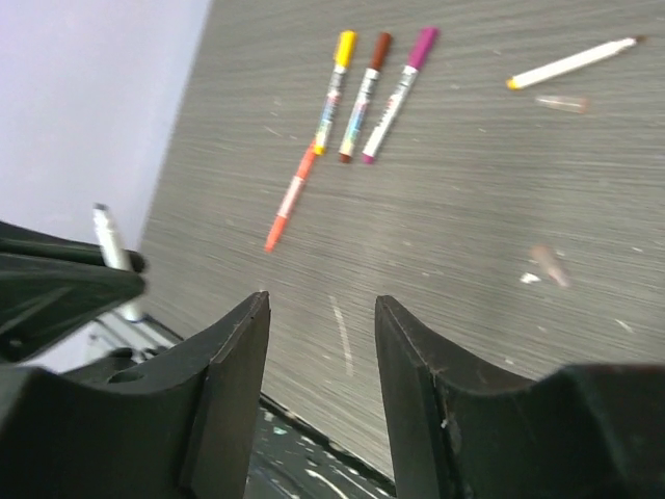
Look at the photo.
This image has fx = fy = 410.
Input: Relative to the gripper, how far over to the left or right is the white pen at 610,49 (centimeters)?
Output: right: 20.6 cm
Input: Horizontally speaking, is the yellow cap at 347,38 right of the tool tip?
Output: yes
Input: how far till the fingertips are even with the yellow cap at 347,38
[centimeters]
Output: 38.5 cm
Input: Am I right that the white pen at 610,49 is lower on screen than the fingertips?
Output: no
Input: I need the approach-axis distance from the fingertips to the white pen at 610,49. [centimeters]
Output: 21.7 cm
